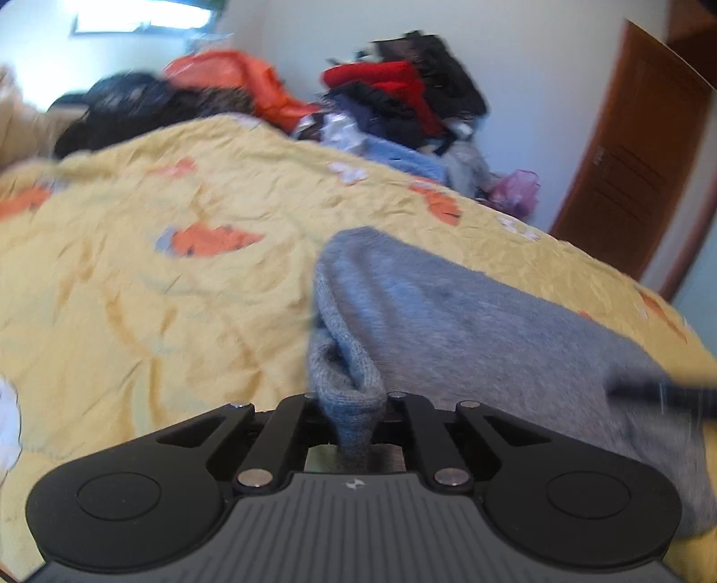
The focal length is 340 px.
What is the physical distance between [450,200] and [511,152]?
188.3cm

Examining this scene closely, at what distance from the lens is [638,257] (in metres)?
1.867

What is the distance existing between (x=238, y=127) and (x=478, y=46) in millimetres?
2117

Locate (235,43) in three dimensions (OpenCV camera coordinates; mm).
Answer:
(-933, -2013, 1957)

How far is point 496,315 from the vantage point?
27.0cm

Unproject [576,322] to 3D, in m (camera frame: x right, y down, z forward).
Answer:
(0.243, 0.026, 0.309)

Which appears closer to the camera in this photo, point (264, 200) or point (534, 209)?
point (264, 200)

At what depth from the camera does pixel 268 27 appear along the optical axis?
2090 mm

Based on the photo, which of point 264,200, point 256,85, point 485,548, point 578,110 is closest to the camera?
point 485,548

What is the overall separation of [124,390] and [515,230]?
63.3cm

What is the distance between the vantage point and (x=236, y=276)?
0.774 ft

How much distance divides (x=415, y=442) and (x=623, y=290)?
709mm

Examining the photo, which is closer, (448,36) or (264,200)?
(264,200)

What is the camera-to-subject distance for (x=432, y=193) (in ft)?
1.858

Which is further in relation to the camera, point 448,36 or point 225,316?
point 448,36

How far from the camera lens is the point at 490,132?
198.1 cm

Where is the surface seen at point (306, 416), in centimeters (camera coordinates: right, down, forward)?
(-1.4, 3.5, 9.6)

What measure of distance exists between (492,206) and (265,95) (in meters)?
1.578

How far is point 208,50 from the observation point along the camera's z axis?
153.0 cm

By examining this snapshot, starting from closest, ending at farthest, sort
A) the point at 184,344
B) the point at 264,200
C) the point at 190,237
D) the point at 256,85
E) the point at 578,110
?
the point at 184,344, the point at 190,237, the point at 264,200, the point at 256,85, the point at 578,110

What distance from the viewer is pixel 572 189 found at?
6.255ft

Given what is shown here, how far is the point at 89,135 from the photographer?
0.392m

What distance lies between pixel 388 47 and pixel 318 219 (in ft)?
5.953
